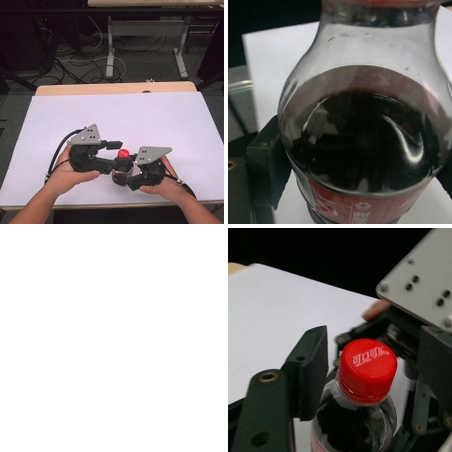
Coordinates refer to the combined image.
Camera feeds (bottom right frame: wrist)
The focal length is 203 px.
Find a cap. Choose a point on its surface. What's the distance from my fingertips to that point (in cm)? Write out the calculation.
Where the fingertips would meet: pixel (378, 343), depth ≈ 11.2 cm
Cap: pixel (368, 368), depth ≈ 10.4 cm
Forward = object depth - fingertip depth = 10.4 - 11.2 = -0.8 cm
Right of the fingertips ≈ -0.6 cm
Down from the fingertips ≈ 1.3 cm
Straight-line distance = √(forward² + right² + down²) = √((-0.8)² + (-0.6)² + 1.3²) = 1.6 cm
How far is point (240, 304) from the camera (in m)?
0.438
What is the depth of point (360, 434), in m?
0.129
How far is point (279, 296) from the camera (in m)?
0.482
